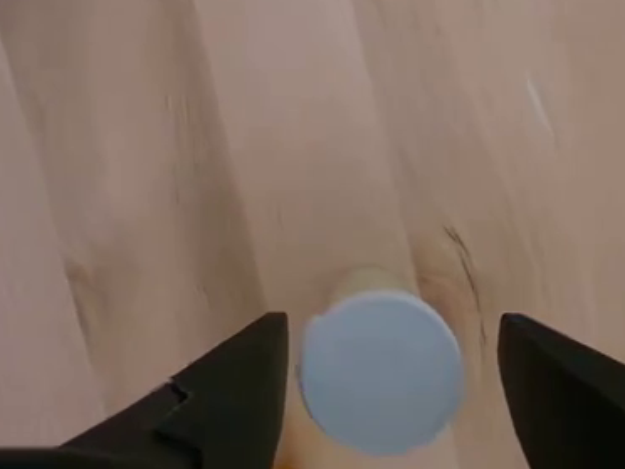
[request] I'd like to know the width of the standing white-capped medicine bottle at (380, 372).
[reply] 26 millimetres
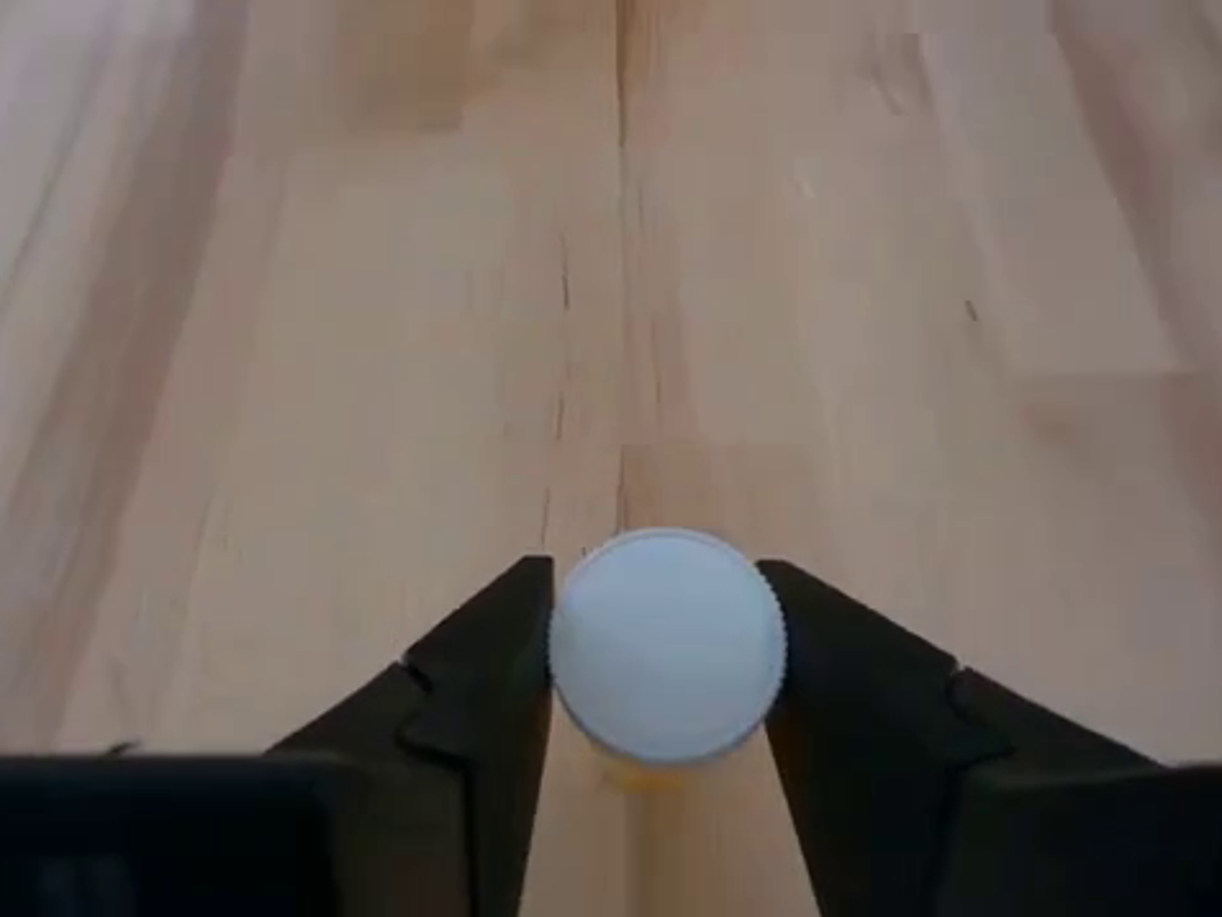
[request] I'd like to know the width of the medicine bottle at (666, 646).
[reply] 27 millimetres
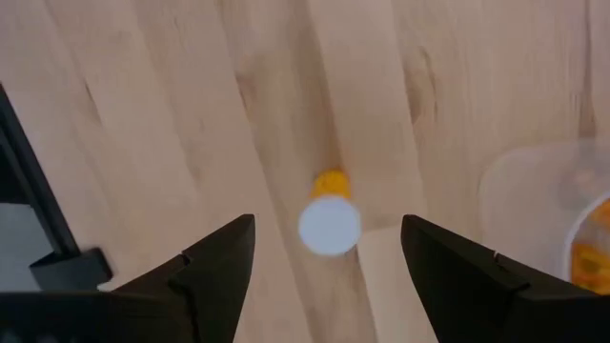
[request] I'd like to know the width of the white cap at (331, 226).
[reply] 26 millimetres
